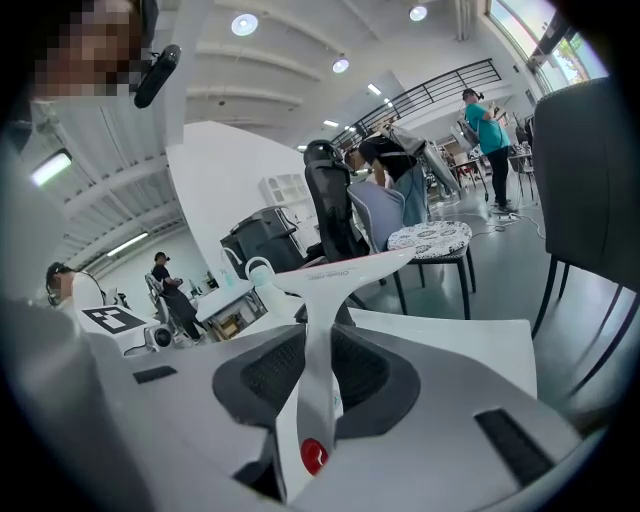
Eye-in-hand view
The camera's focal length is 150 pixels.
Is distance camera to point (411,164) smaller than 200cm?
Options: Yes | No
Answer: Yes
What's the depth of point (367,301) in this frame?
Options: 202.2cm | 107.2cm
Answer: 107.2cm
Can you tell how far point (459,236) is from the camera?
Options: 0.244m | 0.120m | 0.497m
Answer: 0.497m
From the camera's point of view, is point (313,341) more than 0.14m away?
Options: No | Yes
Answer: No
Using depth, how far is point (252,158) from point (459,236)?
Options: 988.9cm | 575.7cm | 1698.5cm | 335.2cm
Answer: 335.2cm
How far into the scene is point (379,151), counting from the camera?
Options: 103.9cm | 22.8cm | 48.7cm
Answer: 103.9cm
